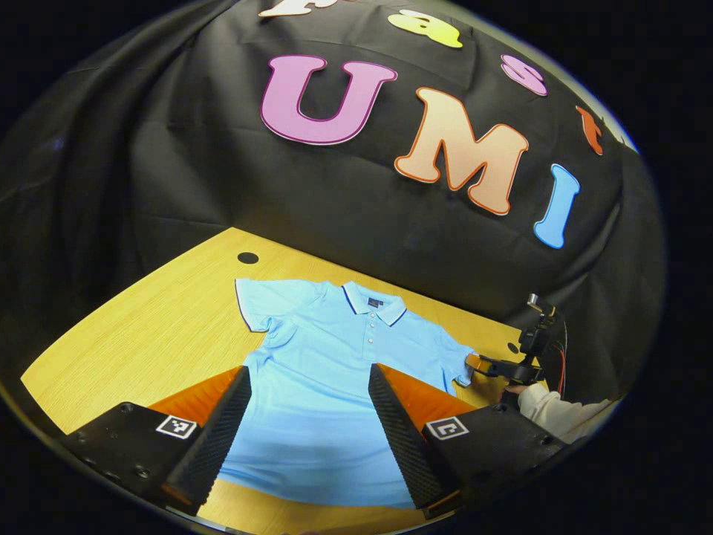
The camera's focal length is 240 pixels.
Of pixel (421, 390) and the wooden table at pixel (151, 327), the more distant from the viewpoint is the wooden table at pixel (151, 327).
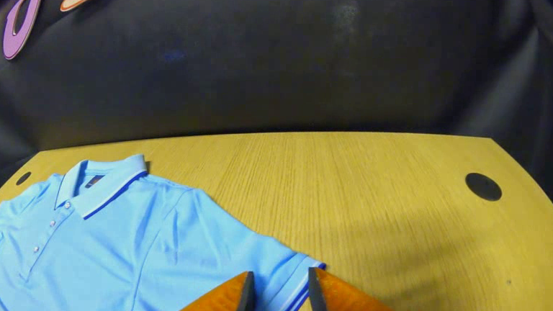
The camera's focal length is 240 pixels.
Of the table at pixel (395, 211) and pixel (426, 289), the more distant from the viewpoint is the table at pixel (395, 211).
